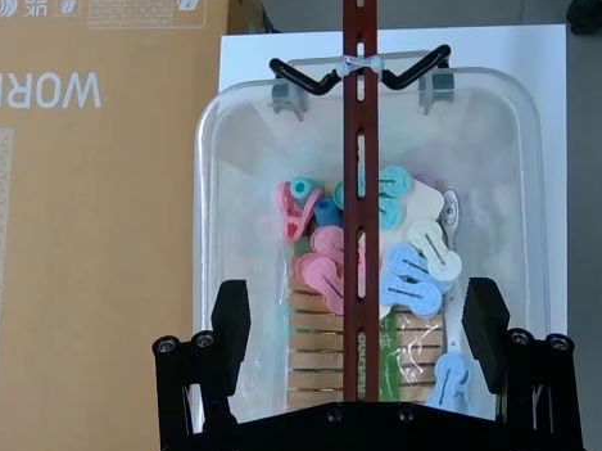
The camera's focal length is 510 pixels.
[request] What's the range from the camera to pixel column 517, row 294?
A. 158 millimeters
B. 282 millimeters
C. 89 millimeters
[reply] B
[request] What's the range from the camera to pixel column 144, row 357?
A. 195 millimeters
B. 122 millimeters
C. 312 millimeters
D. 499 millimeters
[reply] D
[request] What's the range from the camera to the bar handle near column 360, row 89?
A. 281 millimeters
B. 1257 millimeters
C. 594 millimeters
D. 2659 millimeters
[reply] A
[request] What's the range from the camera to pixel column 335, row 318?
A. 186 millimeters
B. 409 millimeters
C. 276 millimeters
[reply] B
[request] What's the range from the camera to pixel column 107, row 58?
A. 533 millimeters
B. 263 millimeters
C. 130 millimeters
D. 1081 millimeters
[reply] A
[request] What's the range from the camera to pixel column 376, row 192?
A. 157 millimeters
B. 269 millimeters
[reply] B
